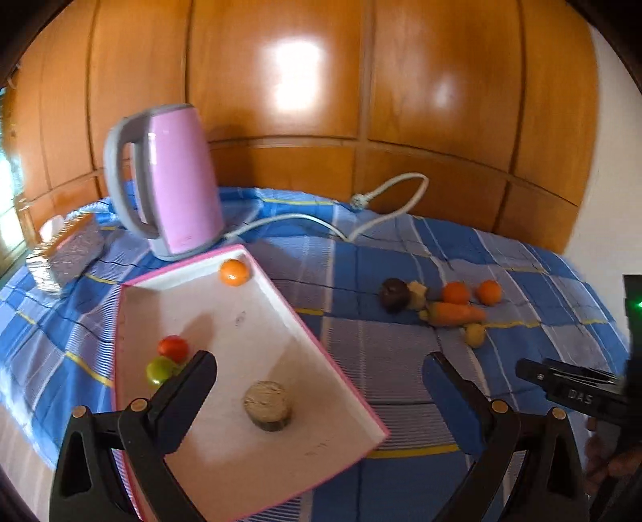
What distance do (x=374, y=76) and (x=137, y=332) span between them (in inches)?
22.26

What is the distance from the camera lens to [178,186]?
0.947 ft

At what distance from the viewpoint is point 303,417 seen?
174 millimetres

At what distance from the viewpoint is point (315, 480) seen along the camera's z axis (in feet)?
0.430

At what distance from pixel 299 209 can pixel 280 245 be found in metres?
0.154

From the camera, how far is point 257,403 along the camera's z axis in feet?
0.513

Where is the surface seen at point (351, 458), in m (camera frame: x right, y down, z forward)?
(0.024, 0.131, 0.146)

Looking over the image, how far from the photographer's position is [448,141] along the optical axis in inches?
16.09

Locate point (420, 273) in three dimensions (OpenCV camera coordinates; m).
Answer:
(0.148, -0.009, 0.339)

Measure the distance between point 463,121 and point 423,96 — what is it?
104mm

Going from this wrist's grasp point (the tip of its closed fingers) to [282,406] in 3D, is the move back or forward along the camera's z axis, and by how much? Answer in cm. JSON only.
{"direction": "forward", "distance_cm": 2.6}

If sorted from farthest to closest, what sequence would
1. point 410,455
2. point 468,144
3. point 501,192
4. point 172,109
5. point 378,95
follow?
point 501,192
point 468,144
point 378,95
point 172,109
point 410,455

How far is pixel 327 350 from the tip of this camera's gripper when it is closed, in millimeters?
110

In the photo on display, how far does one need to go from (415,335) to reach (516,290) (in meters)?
0.250

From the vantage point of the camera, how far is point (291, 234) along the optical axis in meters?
0.400

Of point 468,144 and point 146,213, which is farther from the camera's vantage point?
point 468,144

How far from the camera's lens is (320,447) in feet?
0.503

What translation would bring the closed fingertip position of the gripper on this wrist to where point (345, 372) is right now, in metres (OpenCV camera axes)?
(0.025, 0.050, 0.084)

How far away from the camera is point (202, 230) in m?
0.345

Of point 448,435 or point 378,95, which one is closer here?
point 448,435

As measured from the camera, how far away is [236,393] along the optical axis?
0.611 feet

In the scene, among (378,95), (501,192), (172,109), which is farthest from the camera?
(501,192)

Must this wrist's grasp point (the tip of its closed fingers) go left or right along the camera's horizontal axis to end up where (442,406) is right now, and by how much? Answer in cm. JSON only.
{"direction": "right", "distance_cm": 5.0}

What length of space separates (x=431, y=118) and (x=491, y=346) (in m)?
0.435

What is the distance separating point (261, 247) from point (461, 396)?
0.348m

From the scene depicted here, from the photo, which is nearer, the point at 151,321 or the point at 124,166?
the point at 151,321

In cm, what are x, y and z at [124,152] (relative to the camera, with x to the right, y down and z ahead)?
(-51.3, -33.6, 43.4)
